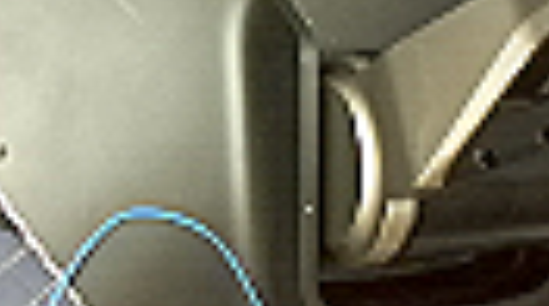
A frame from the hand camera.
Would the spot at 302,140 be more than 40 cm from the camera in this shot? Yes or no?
no

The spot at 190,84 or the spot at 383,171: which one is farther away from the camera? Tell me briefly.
The spot at 190,84.

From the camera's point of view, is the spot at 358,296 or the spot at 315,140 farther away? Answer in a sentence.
The spot at 358,296 is the farther one.

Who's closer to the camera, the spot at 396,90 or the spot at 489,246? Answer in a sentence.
It looks like the spot at 396,90 is nearer.

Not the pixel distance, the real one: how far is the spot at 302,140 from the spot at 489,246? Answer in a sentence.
I get 12.8 cm.

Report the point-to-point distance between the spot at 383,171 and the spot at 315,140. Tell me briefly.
Best guess: 5.4 cm.

